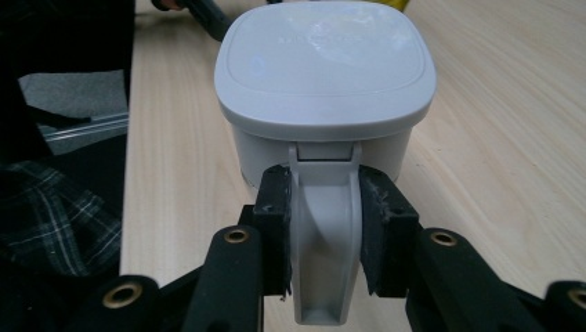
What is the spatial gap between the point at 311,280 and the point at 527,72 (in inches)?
12.23

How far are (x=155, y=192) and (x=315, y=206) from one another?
162mm

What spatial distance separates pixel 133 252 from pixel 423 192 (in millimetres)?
193

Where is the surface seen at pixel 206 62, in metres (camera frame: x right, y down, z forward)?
(-0.089, -0.107, 0.311)

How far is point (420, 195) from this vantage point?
0.671 ft

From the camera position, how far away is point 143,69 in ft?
1.004

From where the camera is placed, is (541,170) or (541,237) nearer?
(541,237)

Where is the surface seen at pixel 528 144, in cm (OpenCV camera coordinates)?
(18.1, -1.6, 22.8)

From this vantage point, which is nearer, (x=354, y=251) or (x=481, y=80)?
(x=354, y=251)

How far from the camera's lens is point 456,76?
0.282 metres

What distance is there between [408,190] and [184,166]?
164mm

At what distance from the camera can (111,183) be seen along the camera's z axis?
33.5 centimetres

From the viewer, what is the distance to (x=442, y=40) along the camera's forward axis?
319mm

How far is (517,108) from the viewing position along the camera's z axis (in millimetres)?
252

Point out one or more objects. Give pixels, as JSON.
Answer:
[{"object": "white lid", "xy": [325, 68]}]

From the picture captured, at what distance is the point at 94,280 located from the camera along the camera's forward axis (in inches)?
11.16

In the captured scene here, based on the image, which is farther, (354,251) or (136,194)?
(136,194)

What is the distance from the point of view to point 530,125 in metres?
0.241
